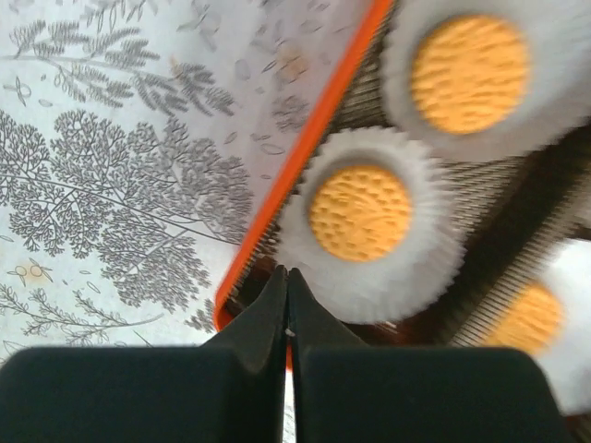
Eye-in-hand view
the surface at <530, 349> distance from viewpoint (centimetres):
20
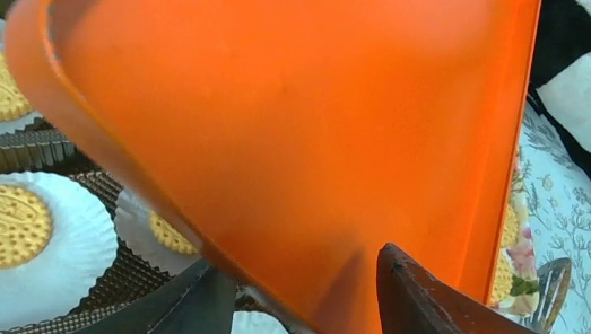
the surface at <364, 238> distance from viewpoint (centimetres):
17
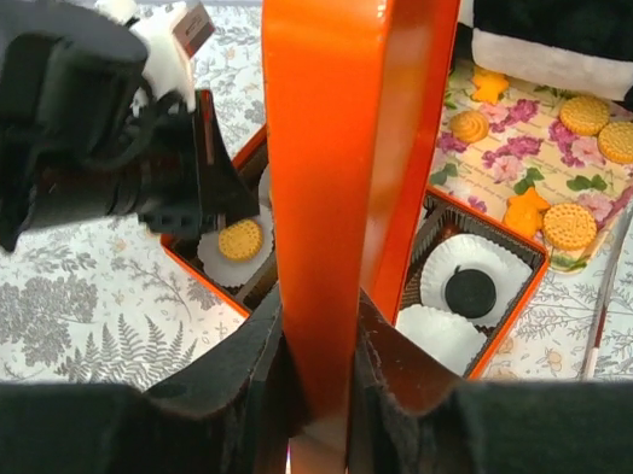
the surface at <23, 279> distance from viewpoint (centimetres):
61
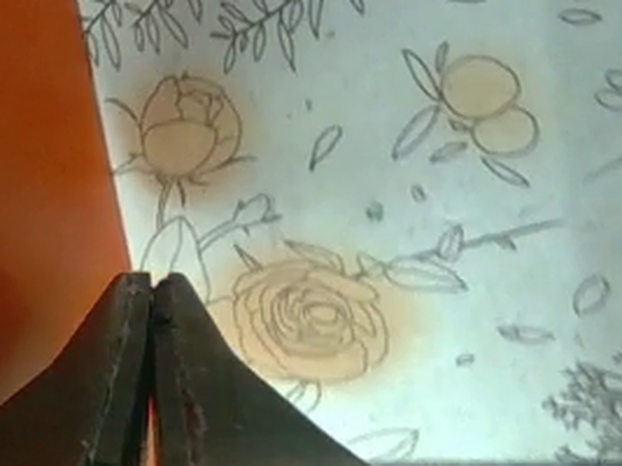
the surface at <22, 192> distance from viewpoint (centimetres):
13
